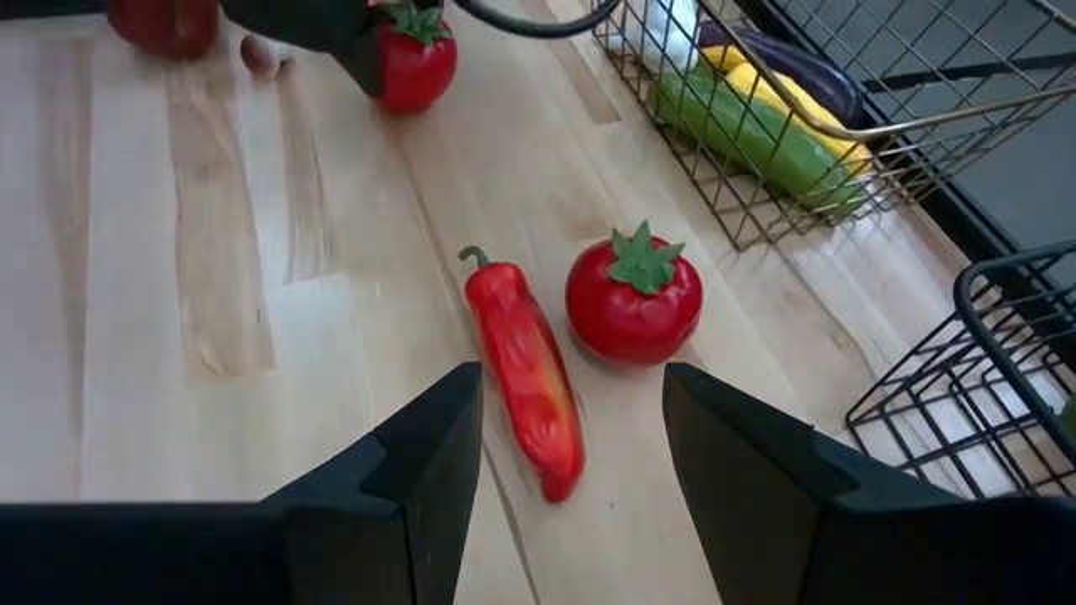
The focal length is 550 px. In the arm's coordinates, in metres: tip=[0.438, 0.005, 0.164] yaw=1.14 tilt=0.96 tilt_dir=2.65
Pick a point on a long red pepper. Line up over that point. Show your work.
Long red pepper: pixel (525, 358)
Spot straight below the gripper: (527, 546)
Offset right in the image ≈ -0.005 m
Offset up in the image ≈ 0.077 m
Image right, in the arm's axes = (cos(yaw), sin(yaw)) = (cos(1.14), sin(1.14)) = (0.418, 0.909)
Image up, in the arm's axes = (-sin(yaw), cos(yaw)) = (-0.909, 0.418)
Move = offset right × image right + offset up × image up = -0.005 × (0.418, 0.909) + 0.077 × (-0.909, 0.418) = (-0.072, 0.028) m
Target = tip + move = (0.438, 0.005) + (-0.072, 0.028) = (0.366, 0.033) m
Length of the move = √((-0.072)² + 0.028²) = 0.077 m
Lined up already (within 0.02 m)? 0.077 ≥ 0.02, so no
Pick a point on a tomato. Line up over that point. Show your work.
Tomato: pixel (632, 293)
Spot straight below the gripper: (527, 546)
Offset right in the image ≈ 0.044 m
Offset up in the image ≈ 0.101 m
Image right, in the arm's axes = (cos(yaw), sin(yaw)) = (cos(1.14), sin(1.14)) = (0.418, 0.909)
Image up, in the arm's axes = (-sin(yaw), cos(yaw)) = (-0.909, 0.418)
Move = offset right × image right + offset up × image up = 0.044 × (0.418, 0.909) + 0.101 × (-0.909, 0.418) = (-0.073, 0.082) m
Target = tip + move = (0.438, 0.005) + (-0.073, 0.082) = (0.365, 0.087) m
Length of the move = √((-0.073)² + 0.082²) = 0.110 m
Lined up already (within 0.02 m)? 0.110 ≥ 0.02, so no
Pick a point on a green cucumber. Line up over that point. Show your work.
Green cucumber: pixel (804, 170)
Spot straight below the gripper: (527, 546)
Offset right in the image ≈ 0.177 m
Offset up in the image ≈ 0.223 m
Image right, in the arm's axes = (cos(yaw), sin(yaw)) = (cos(1.14), sin(1.14)) = (0.418, 0.909)
Image up, in the arm's axes = (-sin(yaw), cos(yaw)) = (-0.909, 0.418)
Move = offset right × image right + offset up × image up = 0.177 × (0.418, 0.909) + 0.223 × (-0.909, 0.418) = (-0.129, 0.254) m
Target = tip + move = (0.438, 0.005) + (-0.129, 0.254) = (0.309, 0.259) m
Length of the move = √((-0.129)² + 0.254²) = 0.285 m
Lined up already (within 0.02 m)? 0.285 ≥ 0.02, so no
